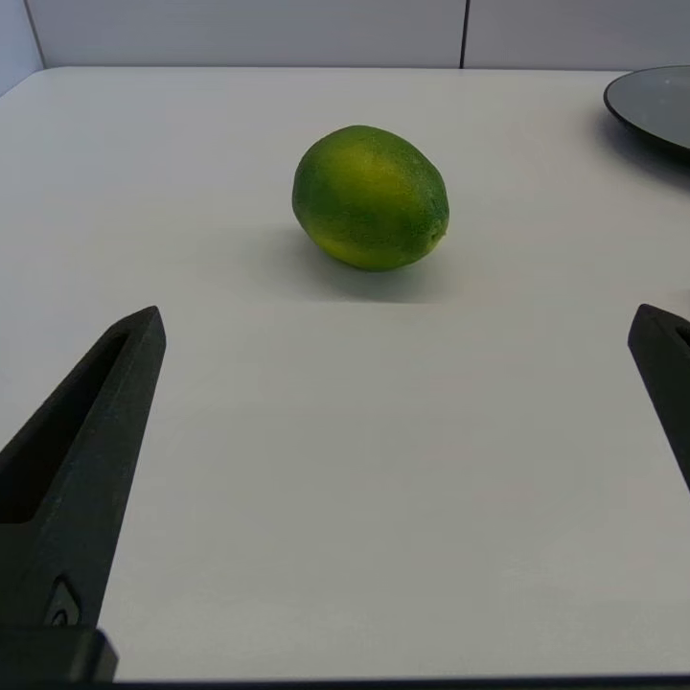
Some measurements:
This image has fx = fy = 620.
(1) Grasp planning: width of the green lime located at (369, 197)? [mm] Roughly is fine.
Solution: 74 mm
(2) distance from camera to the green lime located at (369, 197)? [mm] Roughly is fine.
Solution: 283 mm
